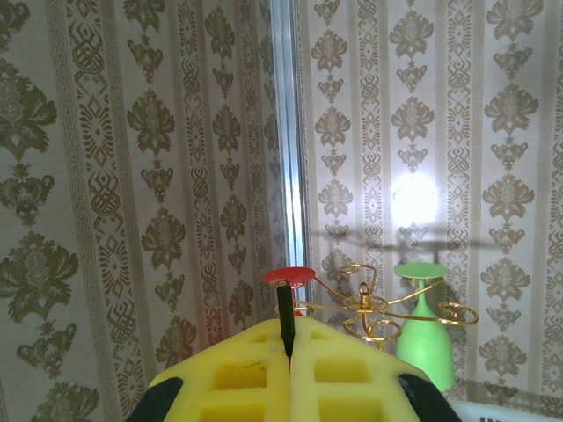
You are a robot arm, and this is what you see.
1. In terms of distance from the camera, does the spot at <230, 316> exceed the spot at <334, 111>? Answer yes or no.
no
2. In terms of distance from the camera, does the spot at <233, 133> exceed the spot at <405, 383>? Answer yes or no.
yes
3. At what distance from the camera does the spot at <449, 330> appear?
60.4 centimetres
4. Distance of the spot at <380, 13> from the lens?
57.0 centimetres
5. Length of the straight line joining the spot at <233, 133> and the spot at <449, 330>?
50.3 centimetres
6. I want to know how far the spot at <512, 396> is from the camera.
57.4 centimetres
